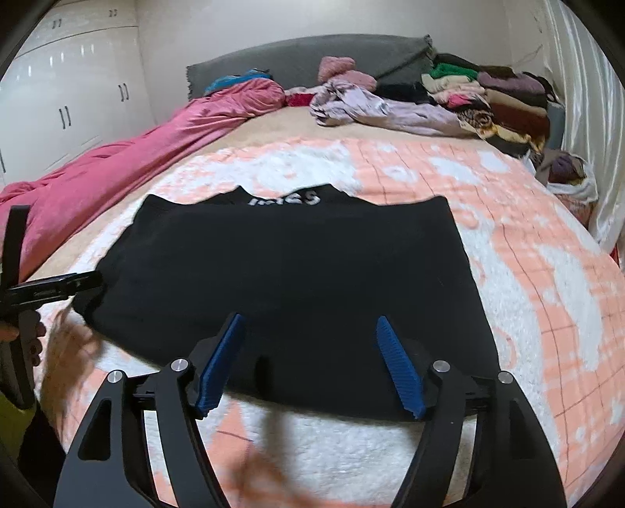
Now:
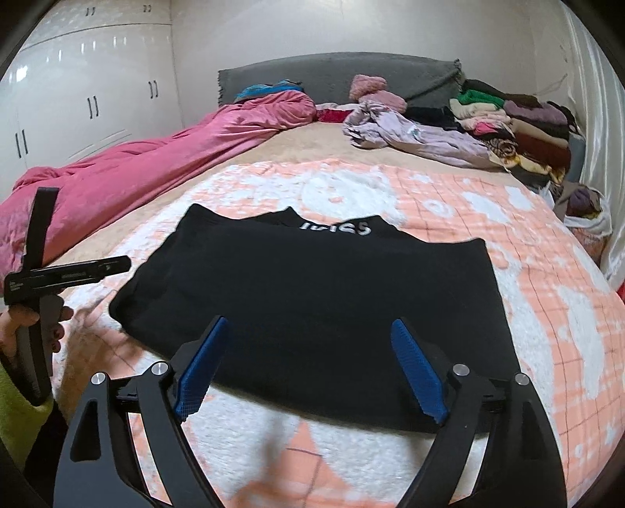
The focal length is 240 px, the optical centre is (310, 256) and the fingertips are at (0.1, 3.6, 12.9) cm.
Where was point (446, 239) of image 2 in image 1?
[404, 201]
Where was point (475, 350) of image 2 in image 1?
[445, 323]
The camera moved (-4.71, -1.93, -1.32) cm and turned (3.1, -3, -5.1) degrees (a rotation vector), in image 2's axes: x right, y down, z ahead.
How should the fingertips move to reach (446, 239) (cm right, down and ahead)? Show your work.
Same point in image 1: (404, 201)
Lens distortion: too large to triangulate
Estimated depth ≈ 30.3 cm
Right of the camera ≈ 19.4 cm
Down from the camera ≈ -2.5 cm
From the fingertips = (right, down, depth) - fingertips = (19.4, -2.5, 30.3) - (0.1, 3.6, 12.9) = (19.3, -6.1, 17.4) cm
Between the fingers? no
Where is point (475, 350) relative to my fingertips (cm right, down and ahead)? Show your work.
Same point in image 1: (445, 323)
Lens distortion: too large to triangulate
Estimated depth ≈ 15.5 cm
Right of the camera ≈ 13.9 cm
Down from the camera ≈ 7.9 cm
From the fingertips = (right, down, depth) - fingertips = (13.9, 7.9, 15.5) - (0.1, 3.6, 12.9) = (13.8, 4.3, 2.6) cm
Between the fingers? no
